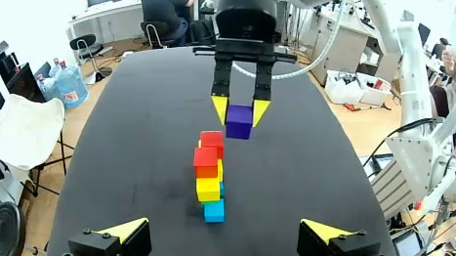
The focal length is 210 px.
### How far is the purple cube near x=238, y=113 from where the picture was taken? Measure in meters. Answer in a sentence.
The distance from the camera to the purple cube near x=238, y=113 comes out to 0.248 m.

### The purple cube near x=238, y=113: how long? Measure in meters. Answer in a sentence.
The physical length of the purple cube near x=238, y=113 comes to roughly 0.042 m.

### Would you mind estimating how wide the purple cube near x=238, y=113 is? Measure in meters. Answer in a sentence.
The breadth of the purple cube near x=238, y=113 is about 0.029 m.

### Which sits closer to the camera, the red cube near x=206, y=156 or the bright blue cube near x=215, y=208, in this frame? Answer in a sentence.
For the red cube near x=206, y=156 versus the bright blue cube near x=215, y=208, closer to the camera is the red cube.

